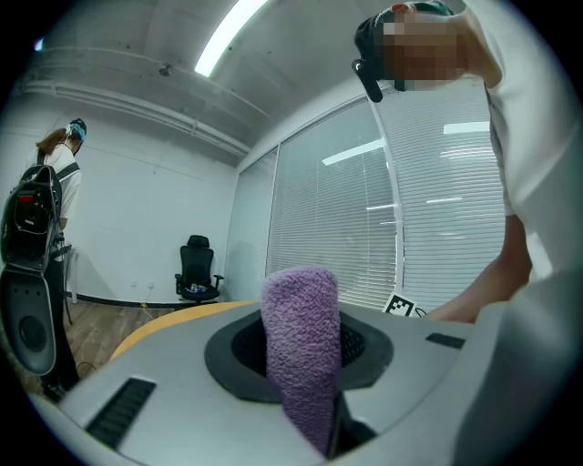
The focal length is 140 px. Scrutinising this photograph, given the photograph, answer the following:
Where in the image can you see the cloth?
(301,350)

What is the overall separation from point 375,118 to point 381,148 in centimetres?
30.0

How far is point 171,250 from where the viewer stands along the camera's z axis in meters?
1.695

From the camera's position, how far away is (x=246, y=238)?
1711 millimetres

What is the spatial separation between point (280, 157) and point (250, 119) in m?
1.581

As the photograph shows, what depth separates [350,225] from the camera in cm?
85.2

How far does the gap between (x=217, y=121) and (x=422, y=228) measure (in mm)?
3377

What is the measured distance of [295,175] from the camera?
4.220ft

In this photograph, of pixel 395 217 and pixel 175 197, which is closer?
pixel 395 217

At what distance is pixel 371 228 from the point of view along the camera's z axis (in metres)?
0.757

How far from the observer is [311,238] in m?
1.042

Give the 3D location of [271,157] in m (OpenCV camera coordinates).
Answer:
(-0.305, -0.987, 1.656)

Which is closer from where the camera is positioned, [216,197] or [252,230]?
[252,230]

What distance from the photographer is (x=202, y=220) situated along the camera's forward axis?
2.081 m

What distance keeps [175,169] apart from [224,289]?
85.90 inches

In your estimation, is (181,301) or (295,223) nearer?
(295,223)

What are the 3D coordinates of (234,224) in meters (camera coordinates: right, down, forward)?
(-0.951, -0.125, 2.051)

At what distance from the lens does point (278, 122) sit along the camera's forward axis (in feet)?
5.720
